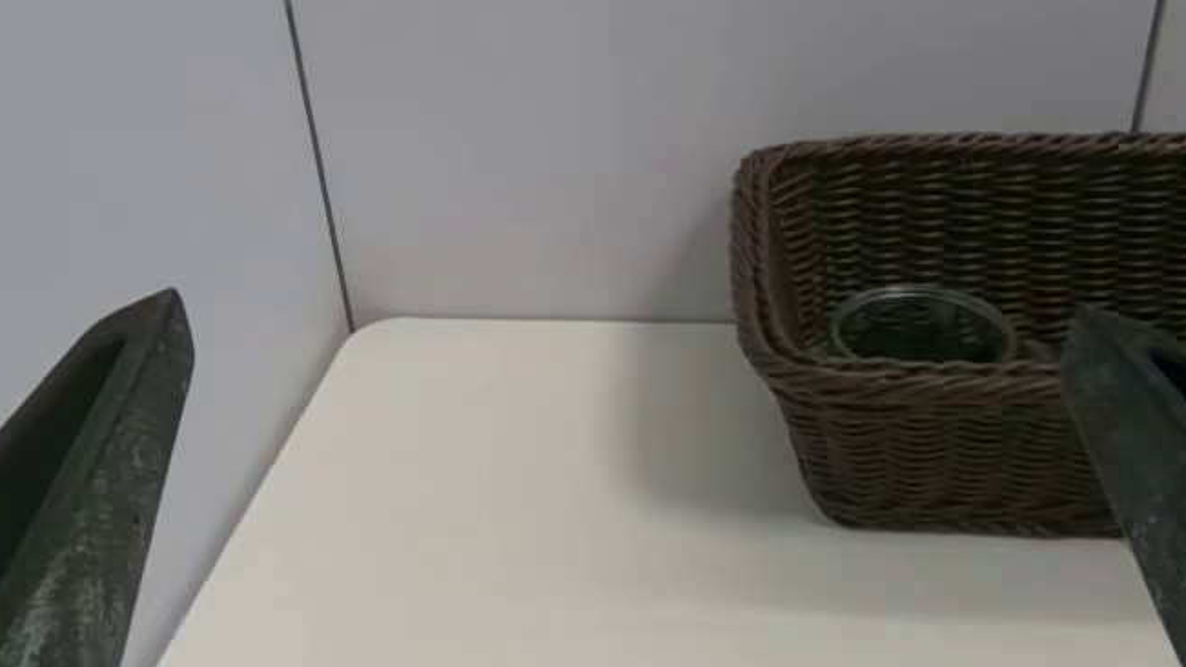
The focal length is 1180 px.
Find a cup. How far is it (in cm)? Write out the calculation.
Pixel: (919, 328)
Edges: (829, 324), (1010, 324)
Apparent span = 1010 - 829 = 181 px
Real span ≈ 7.6 cm
Depth = focal length · real span / apparent span = 1180 · 7.6 / 181 = 49.5 cm
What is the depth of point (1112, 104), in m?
0.534
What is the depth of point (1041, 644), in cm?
42.5
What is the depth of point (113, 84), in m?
0.431
